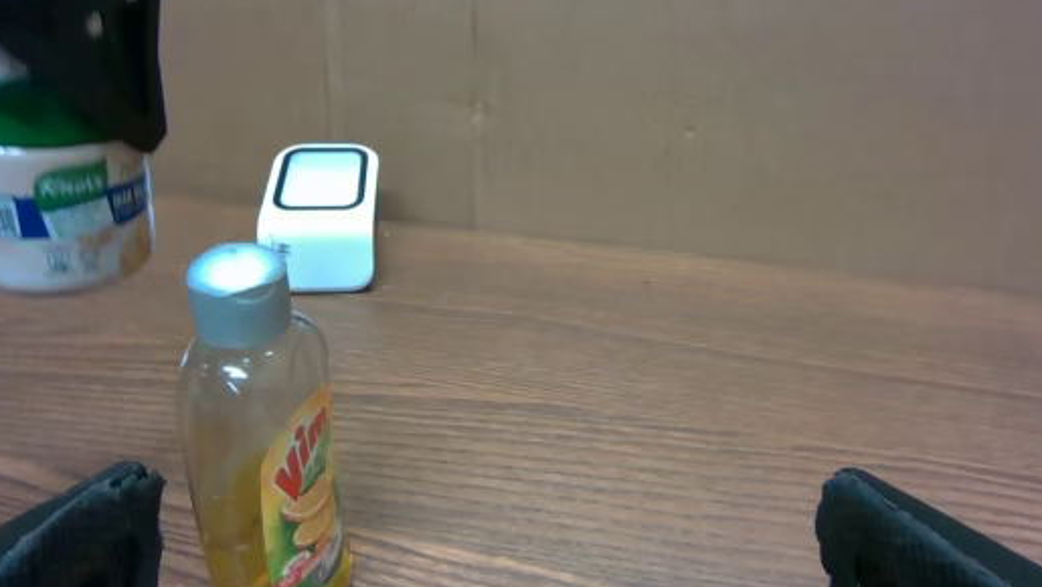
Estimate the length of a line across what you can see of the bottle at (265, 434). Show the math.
Real size: about 5.0 cm
Edge pixels: (182, 445), (331, 427)
Apparent size = sqrt((331 - 182)^2 + (445 - 427)^2) = 150 px
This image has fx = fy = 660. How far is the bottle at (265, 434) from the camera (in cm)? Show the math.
Depth = focal length * real size / apparent size = 660 * 5.0 / 150 = 22.0 cm
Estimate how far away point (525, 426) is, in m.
0.39
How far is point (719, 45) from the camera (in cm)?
54.1
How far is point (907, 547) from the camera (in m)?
0.07
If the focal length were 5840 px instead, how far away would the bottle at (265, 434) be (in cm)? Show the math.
Depth = focal length * real size / apparent size = 5840 * 5.0 / 150 = 194.7 cm
